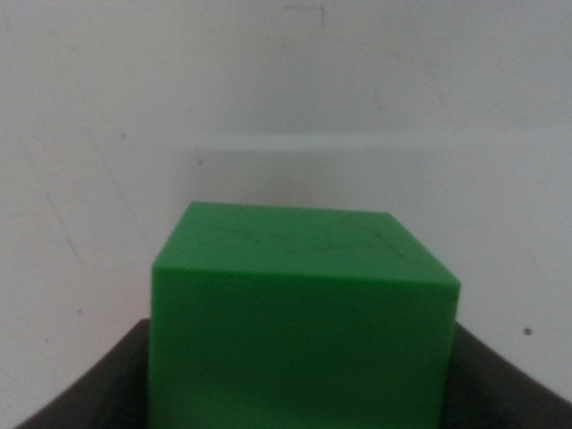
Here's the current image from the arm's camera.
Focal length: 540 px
Distance of the point at (105, 279) from the lens?
A: 0.203 m
B: 0.403 m
C: 0.052 m
D: 0.102 m
-> A
the point at (448, 80) further than 0.1 m from cam
A: Yes
B: No
-> A
Tell me the distance between the camera and the point at (250, 372).
A: 0.095 m
B: 0.154 m
C: 0.248 m
-> A
Figure out whether the point at (141, 234) or the point at (325, 283) is nearer the camera.
A: the point at (325, 283)
B: the point at (141, 234)
-> A
Report the depth value at the point at (360, 257).
A: 0.485 m
B: 0.112 m
C: 0.233 m
D: 1.010 m
-> B
How far is the point at (309, 321) from me, looking through this camera?
A: 0.158 m
B: 0.057 m
C: 0.035 m
D: 0.095 m
-> D
